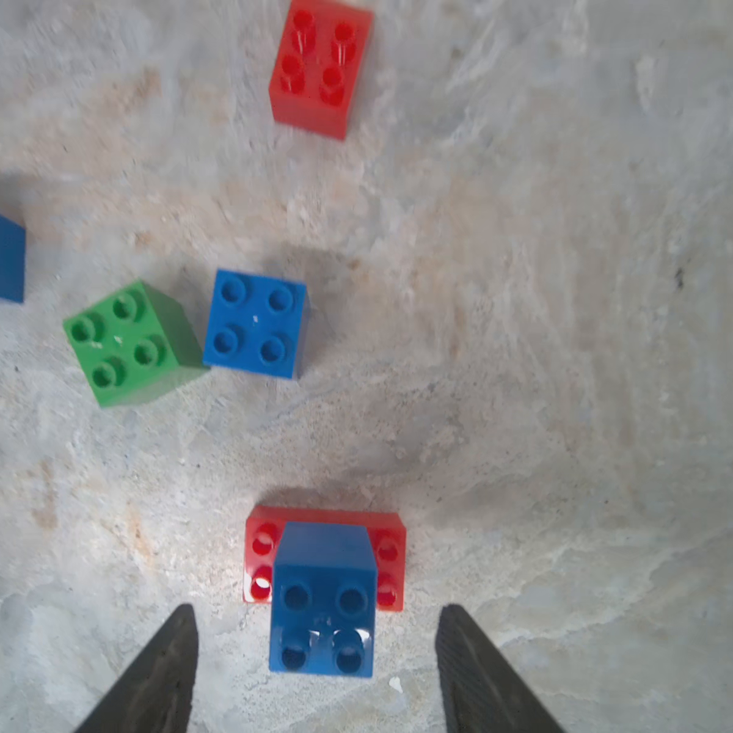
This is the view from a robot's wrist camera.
If the small green studded plastic brick @ <134, 342>'s image x-coordinate (increasing rightward) were mistakenly reported using the small blue brick @ <256, 329>'s, would the value be too small or too large?
[A] too large
[B] too small
=> [A]
If a scanner bar swept this photo starting at its right side, which would it pass over later, the small blue brick @ <256, 329> or the small green studded plastic brick @ <134, 342>?
[A] the small blue brick
[B] the small green studded plastic brick
=> [B]
